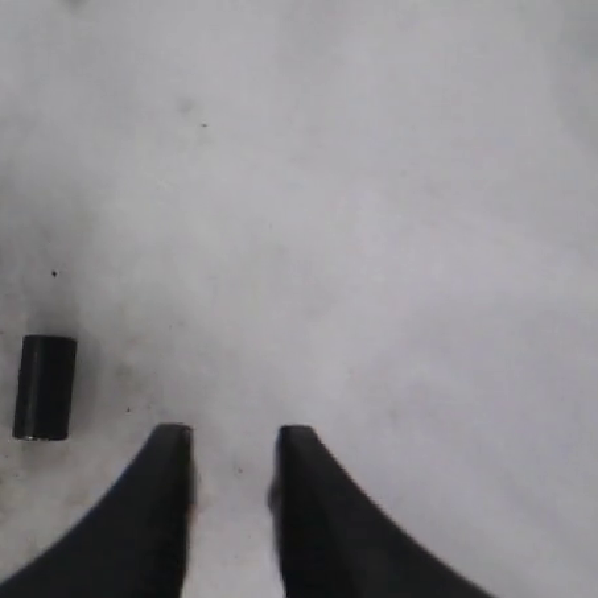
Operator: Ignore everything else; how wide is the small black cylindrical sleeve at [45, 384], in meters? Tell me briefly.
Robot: The real width of the small black cylindrical sleeve at [45, 384] is roughly 0.019 meters.
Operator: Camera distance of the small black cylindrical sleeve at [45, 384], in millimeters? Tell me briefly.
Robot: The camera sees the small black cylindrical sleeve at [45, 384] at a depth of 212 millimeters.
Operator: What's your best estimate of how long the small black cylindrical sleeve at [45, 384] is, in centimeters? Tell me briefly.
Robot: Along its longest axis, the small black cylindrical sleeve at [45, 384] measures 3.4 centimeters.
